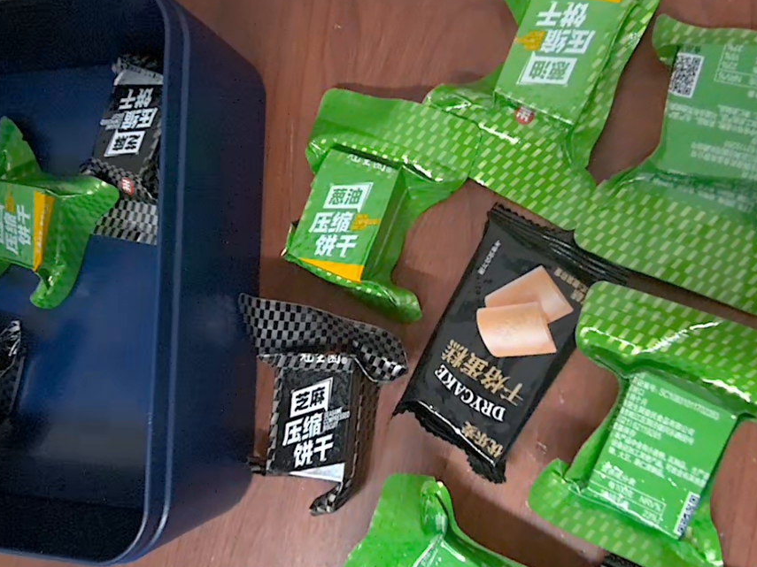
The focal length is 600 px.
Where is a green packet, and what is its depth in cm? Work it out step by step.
Position in the image: (704, 374)
Endpoints: (608, 549), (712, 315)
Apparent size = √((712 - 608)² + (549 - 315)²) = 256 px
Real size ≈ 7.6 cm
Distance from the camera = focal length × real size / apparent size = 600 × 7.6 / 256 = 17.8 cm
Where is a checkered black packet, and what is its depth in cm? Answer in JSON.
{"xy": [332, 356], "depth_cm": 21.7}
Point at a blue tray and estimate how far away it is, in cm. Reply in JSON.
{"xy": [113, 466], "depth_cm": 25.6}
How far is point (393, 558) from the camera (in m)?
0.206
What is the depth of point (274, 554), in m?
0.239
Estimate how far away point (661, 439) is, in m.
0.186
